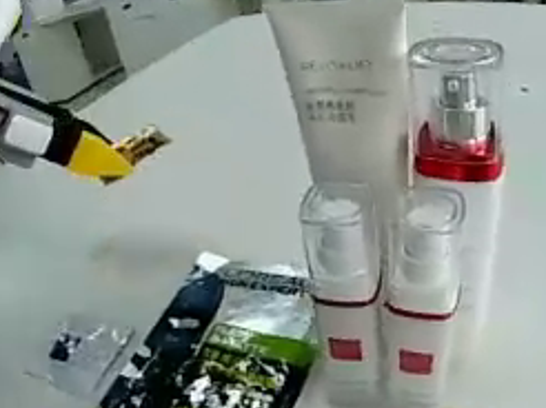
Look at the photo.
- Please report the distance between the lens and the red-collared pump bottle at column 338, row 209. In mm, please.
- 168 mm
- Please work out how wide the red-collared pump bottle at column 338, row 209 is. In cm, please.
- 2.7 cm
